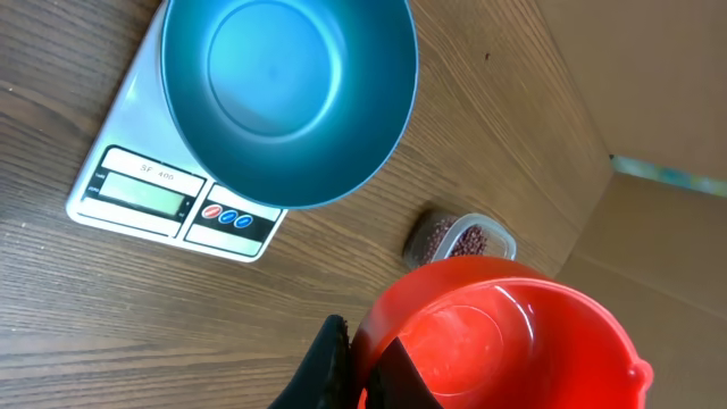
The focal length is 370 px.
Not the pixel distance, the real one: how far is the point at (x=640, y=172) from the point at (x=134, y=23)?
92.1 cm.
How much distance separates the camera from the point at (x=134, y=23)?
24.3 cm.
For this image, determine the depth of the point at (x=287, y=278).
38.8 cm.
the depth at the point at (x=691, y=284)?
67.4 cm.
